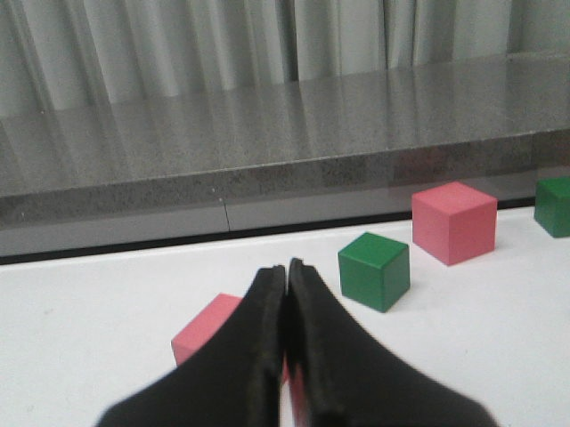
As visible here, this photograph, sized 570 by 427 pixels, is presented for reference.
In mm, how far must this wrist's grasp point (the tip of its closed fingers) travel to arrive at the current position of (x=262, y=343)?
42

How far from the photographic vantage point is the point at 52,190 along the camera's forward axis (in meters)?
0.534

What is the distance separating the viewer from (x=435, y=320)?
38.3 centimetres

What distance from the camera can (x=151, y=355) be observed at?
38.9cm

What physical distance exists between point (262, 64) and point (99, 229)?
681 mm

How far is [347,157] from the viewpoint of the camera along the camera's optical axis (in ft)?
1.686

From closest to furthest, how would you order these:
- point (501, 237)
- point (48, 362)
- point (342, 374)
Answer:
1. point (342, 374)
2. point (48, 362)
3. point (501, 237)

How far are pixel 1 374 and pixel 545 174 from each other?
1.939 ft

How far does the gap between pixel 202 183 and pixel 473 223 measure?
0.304m

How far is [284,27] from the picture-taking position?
41.86 inches

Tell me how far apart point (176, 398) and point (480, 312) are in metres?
0.382

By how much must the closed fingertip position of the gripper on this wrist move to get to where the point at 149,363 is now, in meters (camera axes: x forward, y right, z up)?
(0.264, -0.117, -0.111)

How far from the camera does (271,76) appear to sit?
1.102 m

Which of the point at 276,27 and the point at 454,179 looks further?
the point at 276,27

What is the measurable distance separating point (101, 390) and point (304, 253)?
24.6cm

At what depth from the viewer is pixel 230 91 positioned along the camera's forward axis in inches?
41.19

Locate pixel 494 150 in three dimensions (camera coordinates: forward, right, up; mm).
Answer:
(498, 236, 51)

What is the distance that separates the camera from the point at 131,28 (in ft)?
3.495

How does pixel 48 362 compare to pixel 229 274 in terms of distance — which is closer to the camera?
pixel 48 362

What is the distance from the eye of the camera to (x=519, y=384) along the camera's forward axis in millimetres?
313

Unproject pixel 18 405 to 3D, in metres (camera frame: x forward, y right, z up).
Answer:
(0.355, -0.215, -0.169)

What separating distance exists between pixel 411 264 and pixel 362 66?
729mm

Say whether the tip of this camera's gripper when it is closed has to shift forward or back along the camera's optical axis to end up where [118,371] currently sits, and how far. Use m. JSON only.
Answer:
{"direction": "forward", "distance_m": 0.261}

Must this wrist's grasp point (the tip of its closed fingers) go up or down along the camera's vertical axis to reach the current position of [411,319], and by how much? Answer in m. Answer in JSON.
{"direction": "down", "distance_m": 0.076}

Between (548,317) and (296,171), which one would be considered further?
(296,171)

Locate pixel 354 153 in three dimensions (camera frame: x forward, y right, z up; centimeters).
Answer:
(51.8, 8.2, 5.0)

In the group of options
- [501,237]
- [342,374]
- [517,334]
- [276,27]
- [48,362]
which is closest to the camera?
[342,374]
